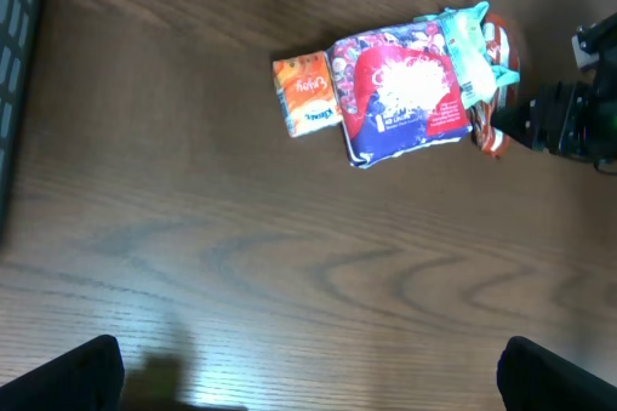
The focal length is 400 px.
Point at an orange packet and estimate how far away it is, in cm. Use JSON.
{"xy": [302, 73], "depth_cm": 38.5}
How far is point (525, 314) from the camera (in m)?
0.501
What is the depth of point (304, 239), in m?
0.424
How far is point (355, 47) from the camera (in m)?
0.376
